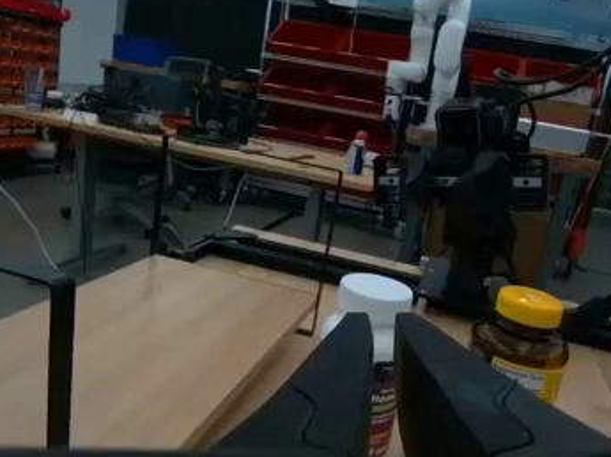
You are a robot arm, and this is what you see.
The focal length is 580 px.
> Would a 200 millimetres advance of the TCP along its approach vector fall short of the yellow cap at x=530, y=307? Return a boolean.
true
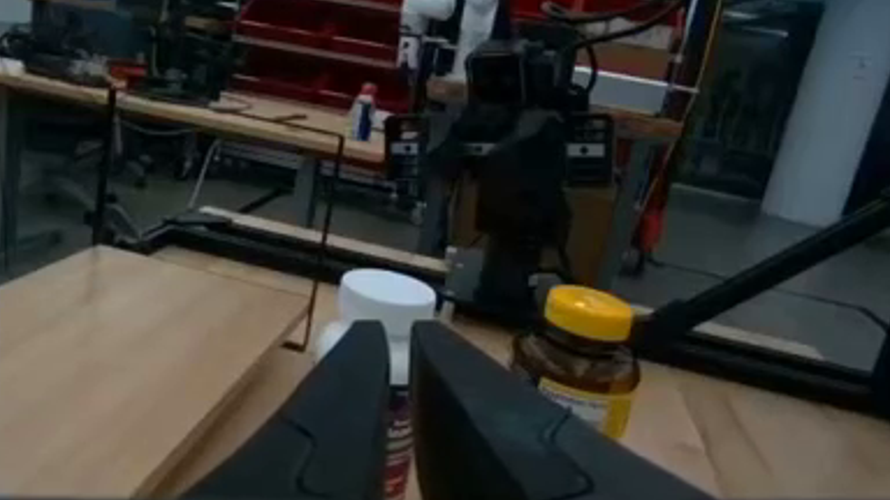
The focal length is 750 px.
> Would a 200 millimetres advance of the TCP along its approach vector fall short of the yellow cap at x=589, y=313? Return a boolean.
true
